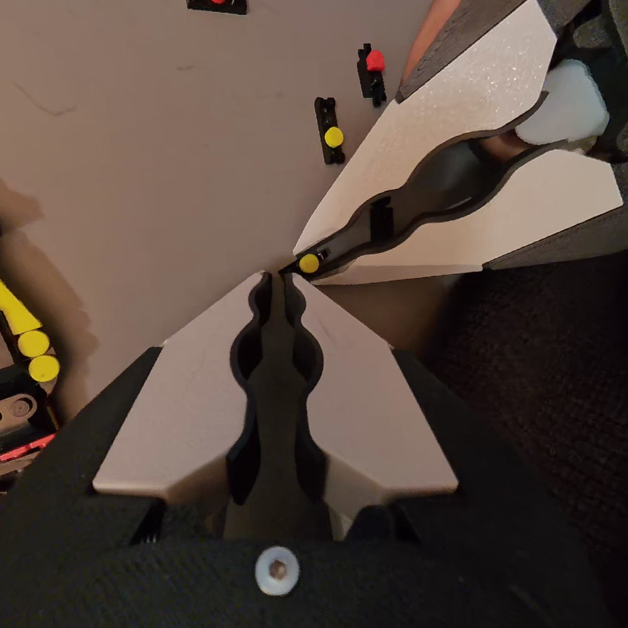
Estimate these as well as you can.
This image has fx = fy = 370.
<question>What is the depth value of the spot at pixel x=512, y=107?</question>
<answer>11.5 cm</answer>
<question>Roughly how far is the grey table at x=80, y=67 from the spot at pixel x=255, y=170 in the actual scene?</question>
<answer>7.0 cm</answer>
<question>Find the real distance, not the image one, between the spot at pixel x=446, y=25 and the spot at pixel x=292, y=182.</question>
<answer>7.3 cm</answer>
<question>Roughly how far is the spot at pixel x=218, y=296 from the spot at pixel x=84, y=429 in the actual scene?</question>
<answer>8.0 cm</answer>
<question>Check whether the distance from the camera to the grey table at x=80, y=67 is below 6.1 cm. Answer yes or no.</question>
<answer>no</answer>
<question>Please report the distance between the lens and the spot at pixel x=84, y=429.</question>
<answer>7.0 cm</answer>
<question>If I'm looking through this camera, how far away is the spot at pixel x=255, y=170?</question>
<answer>15.3 cm</answer>
